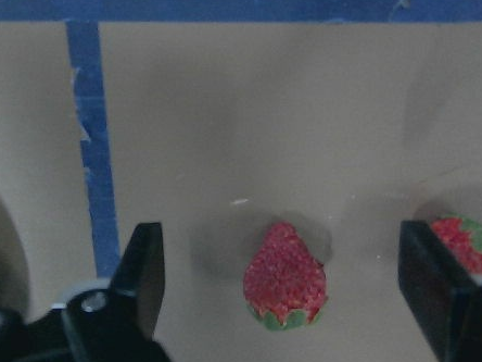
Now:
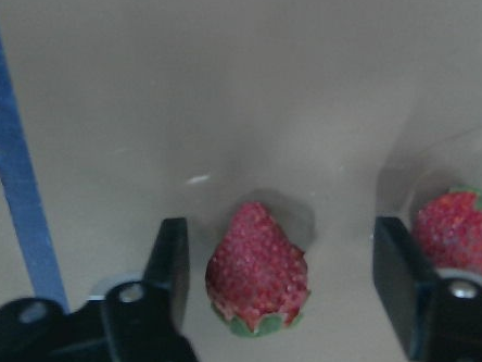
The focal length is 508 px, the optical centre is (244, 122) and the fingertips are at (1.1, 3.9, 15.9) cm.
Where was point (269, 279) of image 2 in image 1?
[296, 281]
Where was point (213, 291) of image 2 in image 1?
[250, 292]
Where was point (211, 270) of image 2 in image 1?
[248, 274]
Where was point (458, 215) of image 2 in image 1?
[447, 235]
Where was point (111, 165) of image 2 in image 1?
[173, 188]
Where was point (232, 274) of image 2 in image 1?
[266, 277]
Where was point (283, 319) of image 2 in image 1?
[307, 315]
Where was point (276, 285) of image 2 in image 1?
[301, 286]
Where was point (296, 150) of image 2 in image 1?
[318, 180]
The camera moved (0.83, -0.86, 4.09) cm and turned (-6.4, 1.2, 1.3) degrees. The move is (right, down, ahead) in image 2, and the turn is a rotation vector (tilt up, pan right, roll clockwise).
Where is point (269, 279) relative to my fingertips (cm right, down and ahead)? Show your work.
In image 1: (296, 281)
Lens distortion: small
Corrected for the turn = (296, 281) rotated by (6.4, -1.2, -1.3) degrees = (287, 219)
Shift in y = 219 - 279 = -60 px
Pixels from centre = 219 - 122 = 97 px
Depth = (focal length × move down - pixels from centre × move ahead) / shift = (508 × (-0.86) - 97 × 4.09) / (-60) = (-436.88 - 396.73) / (-60) = -833.61 / (-60) = 13.9 cm
Right of the camera = (x - centre x) × depth / focal length = (269 - 244) × 13.9 / 508 = 0.7 cm
Down from the camera = (y - centre y) × depth / focal length = (279 - 122) × 13.9 / 508 = 4.3 cm
Offset = (right, down, depth) - fingertips = (0.7, 4.3, 13.9) - (1.1, 3.9, 15.9) = (-0.4, 0.4, -2.0) cm
Between the fingers? yes
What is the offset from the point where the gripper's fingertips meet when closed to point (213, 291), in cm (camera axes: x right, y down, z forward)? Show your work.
In image 1: (250, 292)
Lens distortion: small
Corrected for the turn = (250, 292) rotated by (6.4, -1.2, -1.3) degrees = (242, 231)
Shift in y = 231 - 291 = -60 px
Pixels from centre = 231 - 122 = 109 px
Depth = (focal length × move down - pixels from centre × move ahead) / shift = (508 × (-0.86) - 109 × 4.09) / (-60) = (-436.88 - 445.81) / (-60) = -882.69 / (-60) = 14.7 cm
Right of the camera = (x - centre x) × depth / focal length = (213 - 244) × 14.7 / 508 = -0.9 cm
Down from the camera = (y - centre y) × depth / focal length = (291 - 122) × 14.7 / 508 = 4.9 cm
Offset = (right, down, depth) - fingertips = (-0.9, 4.9, 14.7) - (1.1, 3.9, 15.9) = (-2.0, 1.0, -1.2) cm
Between the fingers? maybe
